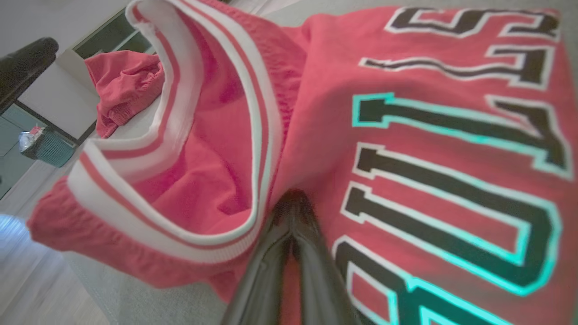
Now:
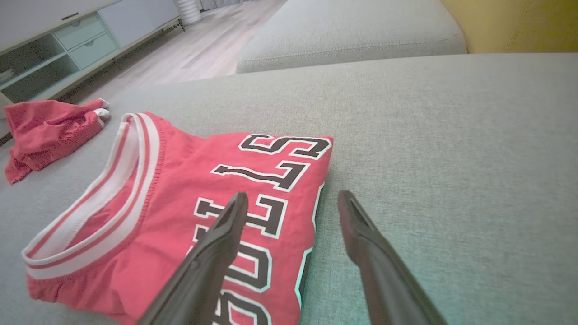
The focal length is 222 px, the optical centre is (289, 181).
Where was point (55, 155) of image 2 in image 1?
[135, 108]
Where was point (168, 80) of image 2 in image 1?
hidden
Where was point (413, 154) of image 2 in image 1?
out of view
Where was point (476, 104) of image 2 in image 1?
out of view
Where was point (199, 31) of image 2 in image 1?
out of view
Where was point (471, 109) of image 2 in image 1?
out of view
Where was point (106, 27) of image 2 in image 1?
out of view
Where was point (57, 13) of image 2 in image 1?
out of view
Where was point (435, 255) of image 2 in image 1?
out of view
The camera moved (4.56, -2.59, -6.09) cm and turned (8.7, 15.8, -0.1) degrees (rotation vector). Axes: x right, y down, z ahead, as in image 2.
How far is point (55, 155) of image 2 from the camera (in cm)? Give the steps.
Match in image 1: (135, 108)
Lens distortion: too large to triangulate
Estimated depth ≈ 33.4 cm
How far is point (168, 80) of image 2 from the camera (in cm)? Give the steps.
Match in image 1: hidden, so can't triangulate
Estimated depth ≈ 160.6 cm
